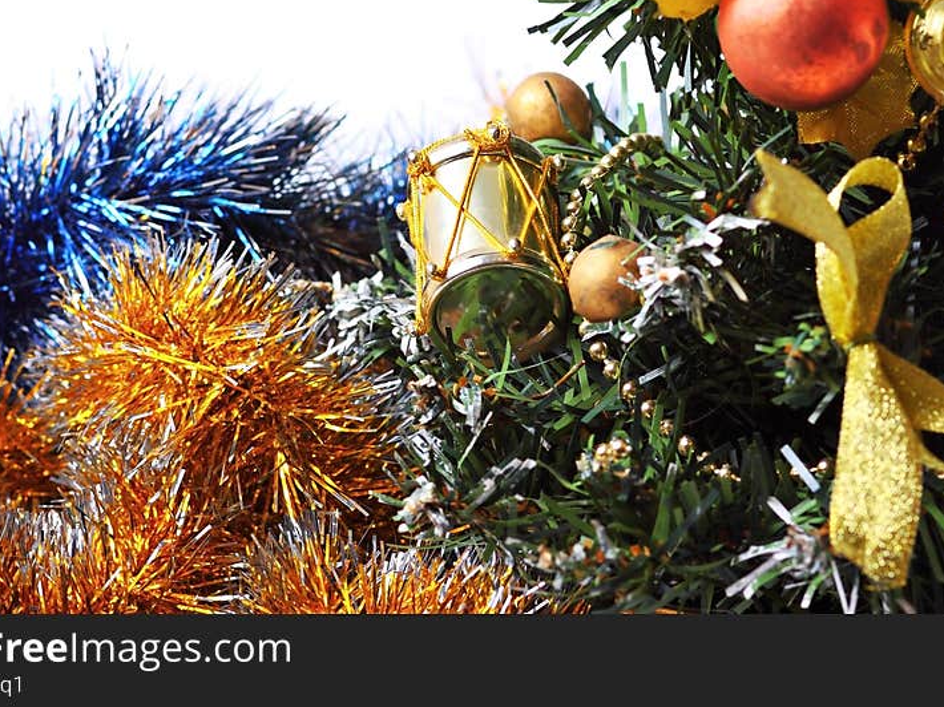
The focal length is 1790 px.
Straight-line distance, the blue tinsel garland at (112, 201) to the gold bead garland at (590, 180): 19cm.
The z-distance from the camera to the red ornament ball is 39cm.
Physically, the yellow ribbon bow at (871, 370) is about 9cm in length.
Measured point to point, the yellow ribbon bow at (871, 370) and the red ornament ball at (802, 24) are 8cm apart.
The distance from the camera to the gold bead garland at (590, 180) comes out to 45cm.
